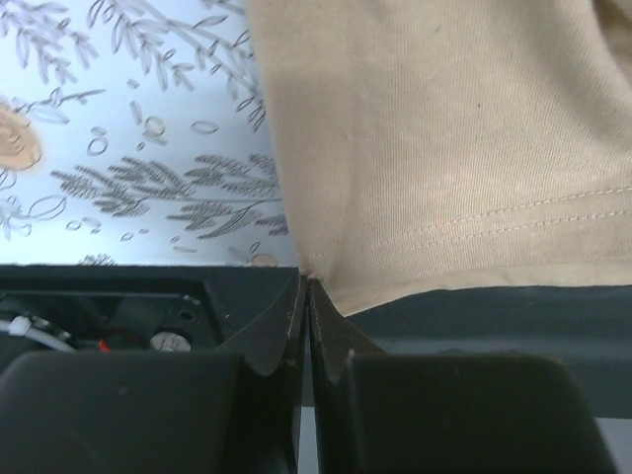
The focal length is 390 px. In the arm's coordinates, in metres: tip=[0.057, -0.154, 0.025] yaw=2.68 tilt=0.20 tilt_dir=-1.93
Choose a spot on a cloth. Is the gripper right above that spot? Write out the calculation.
Cloth: at (341, 252)
Where the gripper would land: (305, 270)
Gap right in the picture ≈ 0.013 m
Gap up in the picture ≈ 0.009 m
Picture right, in the arm's axes = (cos(yaw), sin(yaw)) = (cos(2.68), sin(2.68)) = (-0.895, 0.445)
Picture up, in the arm's axes = (-sin(yaw), cos(yaw)) = (-0.445, -0.895)
Move = gap right × picture right + gap up × picture up = 0.013 × (-0.895, 0.445) + 0.009 × (-0.445, -0.895) = (-0.016, -0.002) m
Goal = tip + move = (0.057, -0.154) + (-0.016, -0.002) = (0.041, -0.156) m
Length of the move = √((-0.016)² + (-0.002)²) = 0.016 m
Lined up (within 0.02 m)? 0.016 < 0.02, so yes
